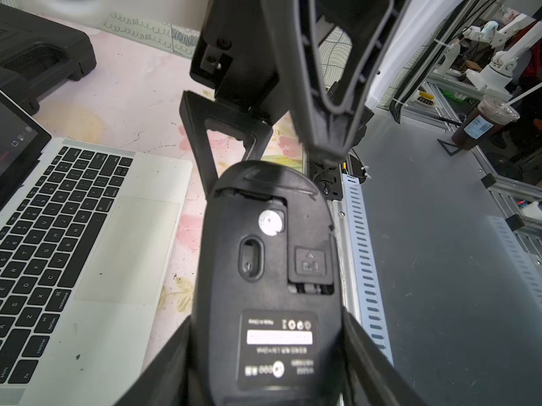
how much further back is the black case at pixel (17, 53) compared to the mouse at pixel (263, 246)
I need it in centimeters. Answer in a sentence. The black case at pixel (17, 53) is farther by 26.9cm.
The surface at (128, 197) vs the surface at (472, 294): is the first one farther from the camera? no
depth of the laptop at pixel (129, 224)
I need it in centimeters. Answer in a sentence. Its depth is about 31.3cm.
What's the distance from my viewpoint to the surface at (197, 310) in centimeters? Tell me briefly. Roughly 7.3cm from the viewpoint.
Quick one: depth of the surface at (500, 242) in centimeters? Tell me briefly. About 50.5cm.
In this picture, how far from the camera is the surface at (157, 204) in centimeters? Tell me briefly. 33.9cm, roughly.
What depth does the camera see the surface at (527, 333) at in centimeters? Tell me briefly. About 39.3cm from the camera.
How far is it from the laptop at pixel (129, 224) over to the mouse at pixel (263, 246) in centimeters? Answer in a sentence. The distance is about 29.9cm.
